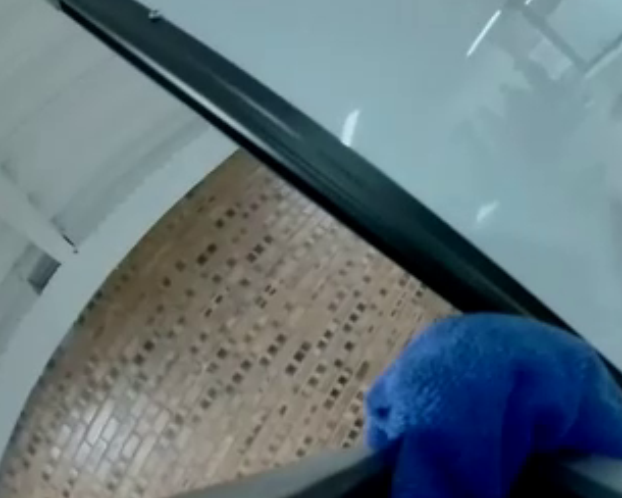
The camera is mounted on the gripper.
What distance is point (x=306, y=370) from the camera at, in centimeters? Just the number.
136.6
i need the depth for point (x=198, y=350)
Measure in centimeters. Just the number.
135.8
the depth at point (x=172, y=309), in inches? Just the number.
55.7
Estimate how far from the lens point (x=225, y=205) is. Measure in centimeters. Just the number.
163.6
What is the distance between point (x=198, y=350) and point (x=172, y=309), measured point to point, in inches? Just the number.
8.3
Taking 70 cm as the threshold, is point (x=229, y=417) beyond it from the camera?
Yes
